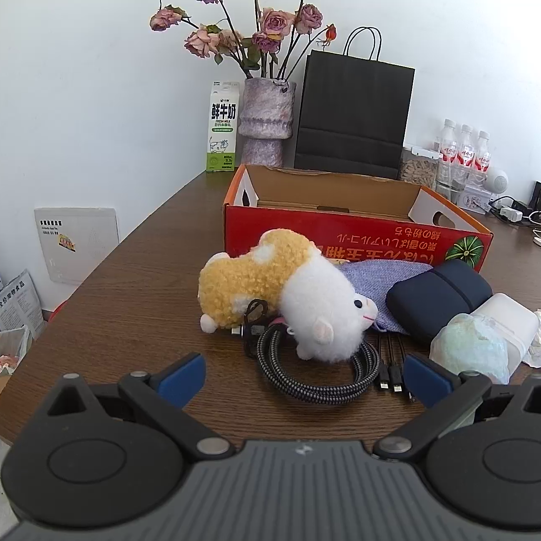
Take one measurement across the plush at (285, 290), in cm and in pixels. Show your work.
Actual span ≈ 13.6 cm
Edges: (203, 268), (376, 316)
Span in the image = √((376 − 203)² + (316 − 268)²) = 180 px
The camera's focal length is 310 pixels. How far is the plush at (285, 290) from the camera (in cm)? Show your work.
Depth = focal length × actual span / span in the image = 310 × 13.6 / 180 = 23.4 cm
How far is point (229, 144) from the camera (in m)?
0.697
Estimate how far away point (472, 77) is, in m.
0.659
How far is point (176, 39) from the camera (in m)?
0.610
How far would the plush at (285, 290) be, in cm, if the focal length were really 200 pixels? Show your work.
Depth = focal length × actual span / span in the image = 200 × 13.6 / 180 = 15.1 cm
